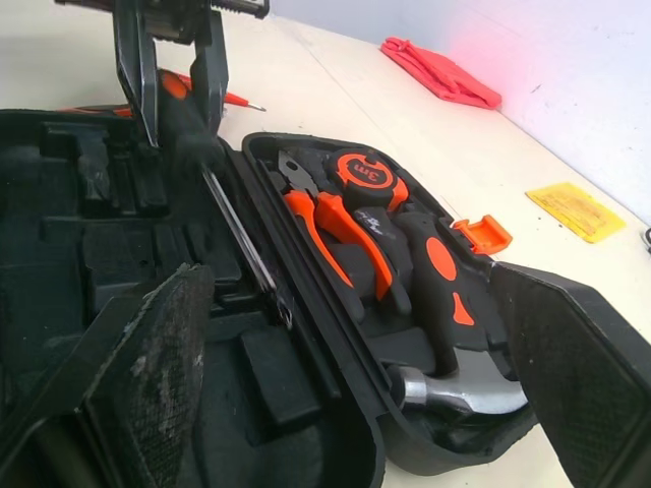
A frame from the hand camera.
Query: In this picture, how far from the camera is the point at (606, 409)?
Result: 6.1 cm
Query: Could you work out the distance between the point at (22, 235) and the point at (317, 447)?
Result: 16.5 cm
Query: I want to know how far the point at (401, 454) is from the camera.
Result: 16.2 cm
Query: Next: depth of the point at (589, 174) minus depth of the point at (317, 447).
Result: 49.0 cm
Query: What's the range from the camera to the point at (22, 235)?
Result: 18.8 cm
Query: Estimate the distance that separates the point at (75, 129) and the point at (606, 409).
Result: 27.5 cm
Query: which is deeper the point at (75, 129) or the point at (238, 420)
Result: The point at (75, 129)
